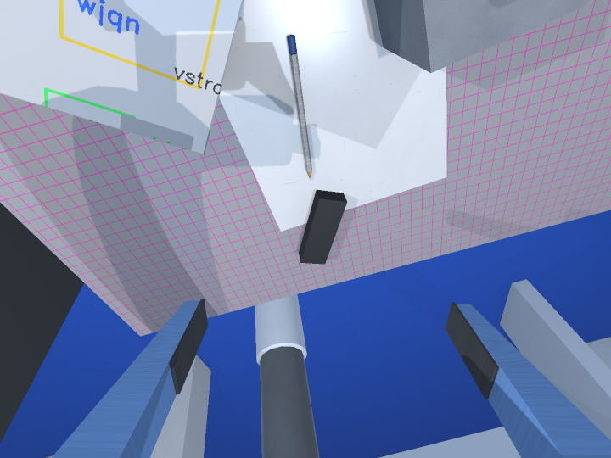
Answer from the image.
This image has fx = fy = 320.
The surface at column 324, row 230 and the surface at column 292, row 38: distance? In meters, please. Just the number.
0.21
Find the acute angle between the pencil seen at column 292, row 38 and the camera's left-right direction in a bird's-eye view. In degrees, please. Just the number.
83
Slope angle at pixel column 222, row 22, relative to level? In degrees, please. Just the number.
0
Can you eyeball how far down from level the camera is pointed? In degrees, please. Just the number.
51
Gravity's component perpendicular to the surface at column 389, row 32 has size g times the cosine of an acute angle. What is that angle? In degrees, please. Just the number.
90
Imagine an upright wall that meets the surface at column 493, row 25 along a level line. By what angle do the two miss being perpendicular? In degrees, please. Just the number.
0
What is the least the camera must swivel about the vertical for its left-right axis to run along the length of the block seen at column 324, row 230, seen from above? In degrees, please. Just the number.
77
